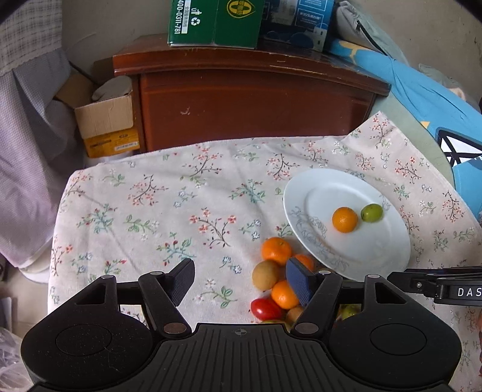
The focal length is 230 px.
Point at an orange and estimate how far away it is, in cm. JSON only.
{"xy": [275, 248], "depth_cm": 22.7}
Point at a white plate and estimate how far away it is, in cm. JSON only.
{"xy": [379, 248], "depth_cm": 26.2}
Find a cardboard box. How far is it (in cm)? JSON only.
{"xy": [295, 22], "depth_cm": 39.2}
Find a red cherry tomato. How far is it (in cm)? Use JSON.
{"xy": [265, 309], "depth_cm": 18.8}
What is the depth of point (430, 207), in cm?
30.7
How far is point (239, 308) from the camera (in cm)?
20.2
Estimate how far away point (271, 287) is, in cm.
20.8
